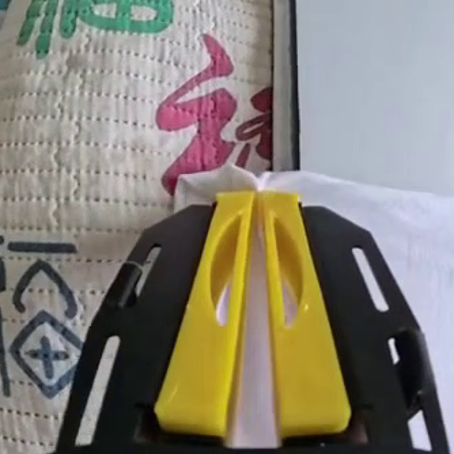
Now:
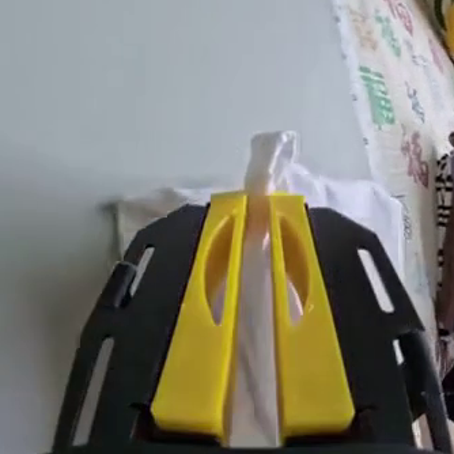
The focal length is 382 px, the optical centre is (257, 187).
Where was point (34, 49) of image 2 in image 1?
[374, 99]
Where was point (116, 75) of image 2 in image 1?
[425, 125]
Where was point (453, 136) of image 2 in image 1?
out of view
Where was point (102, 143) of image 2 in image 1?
[426, 180]
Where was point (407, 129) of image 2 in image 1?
out of view
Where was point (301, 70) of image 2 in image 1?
out of view
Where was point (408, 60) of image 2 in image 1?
out of view
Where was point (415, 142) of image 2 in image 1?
out of view
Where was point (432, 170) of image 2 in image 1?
out of view
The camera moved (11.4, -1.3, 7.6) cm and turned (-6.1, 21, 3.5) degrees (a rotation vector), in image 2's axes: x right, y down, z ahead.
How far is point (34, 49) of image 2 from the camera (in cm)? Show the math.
Match in image 1: (374, 99)
Lens distortion: too large to triangulate
Estimated depth ≈ 19.8 cm
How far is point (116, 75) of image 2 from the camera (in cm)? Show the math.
Match in image 1: (425, 125)
Lens distortion: too large to triangulate
Estimated depth ≈ 23.8 cm
